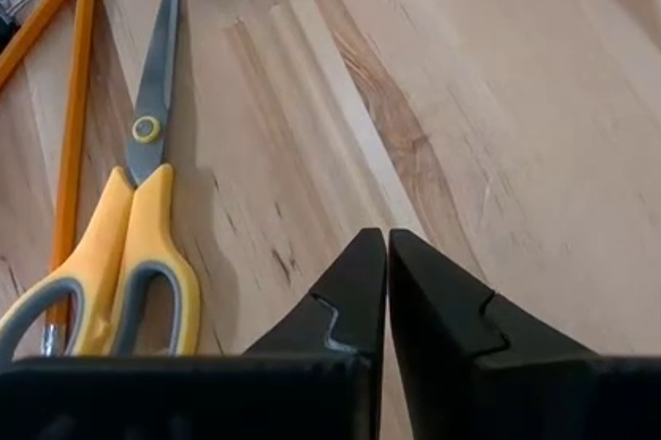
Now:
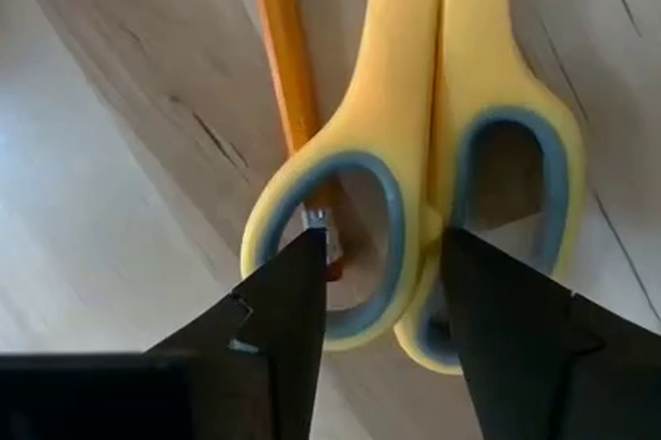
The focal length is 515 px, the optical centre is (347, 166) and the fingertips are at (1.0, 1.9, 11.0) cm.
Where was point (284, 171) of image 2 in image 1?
[29, 291]
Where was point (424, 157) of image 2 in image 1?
[108, 287]
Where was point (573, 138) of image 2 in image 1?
[185, 280]
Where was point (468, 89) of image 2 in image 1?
[136, 251]
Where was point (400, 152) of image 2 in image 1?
[92, 281]
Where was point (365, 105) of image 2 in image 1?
[81, 253]
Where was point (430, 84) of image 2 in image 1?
[119, 247]
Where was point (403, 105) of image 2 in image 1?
[101, 256]
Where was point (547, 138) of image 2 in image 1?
[173, 280]
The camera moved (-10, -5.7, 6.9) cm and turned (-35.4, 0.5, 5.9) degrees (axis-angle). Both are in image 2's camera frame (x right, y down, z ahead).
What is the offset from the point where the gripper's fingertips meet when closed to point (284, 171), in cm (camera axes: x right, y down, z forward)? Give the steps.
In image 1: (29, 291)
Lens distortion: small
Without the rotation = (29, 291) rotated by (35.4, -0.5, -5.9) degrees = (12, -4)
Shift in x = 12 - 284 = -272 px
Pixels from centre = 12 - 347 = -335 px
Depth = (focal length × move right - pixels from centre × move ahead) / shift = (515 × (-10) - (-335) × 6.9) / (-272) = (-5150 - (-2311.5)) / (-272) = -2838.5 / (-272) = 10.4 cm
Right of the camera = (x - centre x) × depth / focal length = (284 - 347) × 10.4 / 515 = -1.3 cm
Down from the camera = (y - centre y) × depth / focal length = (171 - 166) × 10.4 / 515 = 0.1 cm
From the fingertips = (right, down, depth) - fingertips = (-1.3, 0.1, 10.4) - (1.0, 1.9, 11.0) = (-2.3, -1.8, -0.6) cm
Between the fingers? no
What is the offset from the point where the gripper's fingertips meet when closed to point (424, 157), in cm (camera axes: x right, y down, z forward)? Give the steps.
In image 1: (108, 287)
Lens distortion: small
Without the rotation = (108, 287) rotated by (35.4, -0.5, -5.9) degrees = (91, -17)
Shift in x = 91 - 424 = -333 px
Pixels from centre = 91 - 347 = -256 px
Depth = (focal length × move right - pixels from centre × move ahead) / shift = (515 × (-10) - (-256) × 6.9) / (-333) = (-5150 - (-1766.4)) / (-333) = -3383.6 / (-333) = 10.2 cm
Right of the camera = (x - centre x) × depth / focal length = (424 - 347) × 10.2 / 515 = 1.5 cm
Down from the camera = (y - centre y) × depth / focal length = (157 - 166) × 10.2 / 515 = -0.2 cm
From the fingertips = (right, down, depth) - fingertips = (1.5, -0.2, 10.2) - (1.0, 1.9, 11.0) = (0.5, -2.1, -0.8) cm
Between the fingers? no
